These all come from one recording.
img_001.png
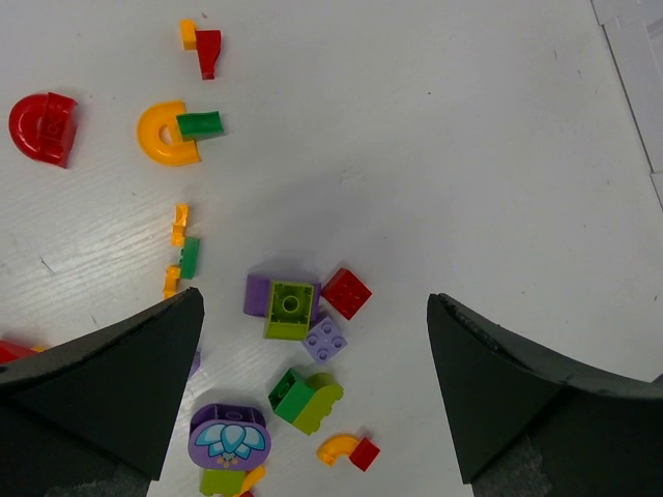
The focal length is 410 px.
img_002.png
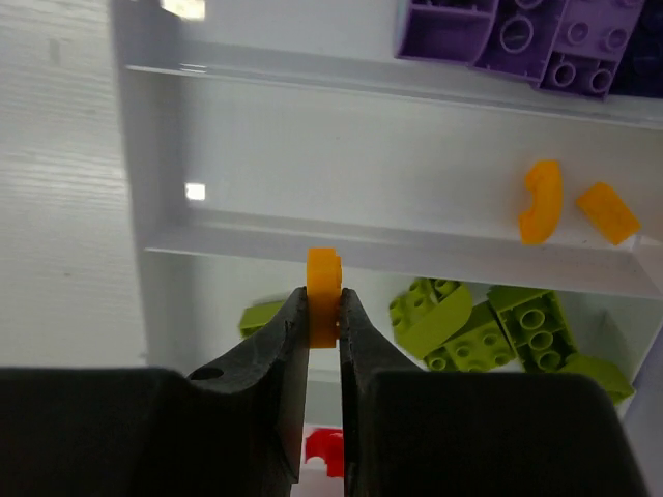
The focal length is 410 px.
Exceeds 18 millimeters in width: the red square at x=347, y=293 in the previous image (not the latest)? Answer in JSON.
{"result": true}
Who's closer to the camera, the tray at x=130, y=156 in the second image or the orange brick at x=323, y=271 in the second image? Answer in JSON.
{"result": "orange brick"}
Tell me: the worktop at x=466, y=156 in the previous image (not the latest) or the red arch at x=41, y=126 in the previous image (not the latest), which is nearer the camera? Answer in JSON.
{"result": "red arch"}
